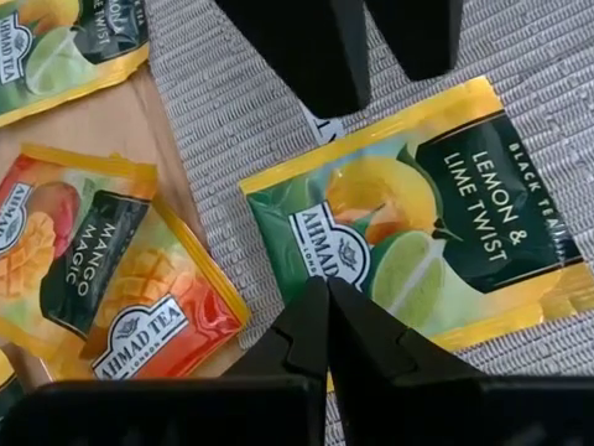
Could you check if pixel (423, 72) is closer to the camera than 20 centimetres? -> yes
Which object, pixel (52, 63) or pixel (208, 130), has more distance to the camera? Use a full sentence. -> Between pixel (52, 63) and pixel (208, 130), the more distant from the lens is pixel (52, 63).
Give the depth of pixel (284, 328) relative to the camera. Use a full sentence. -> The scene depth at pixel (284, 328) is 7.4 centimetres.
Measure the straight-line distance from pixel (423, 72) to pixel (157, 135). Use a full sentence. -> Between pixel (423, 72) and pixel (157, 135), the distance is 8.9 centimetres.
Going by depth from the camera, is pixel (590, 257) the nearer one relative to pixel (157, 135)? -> yes
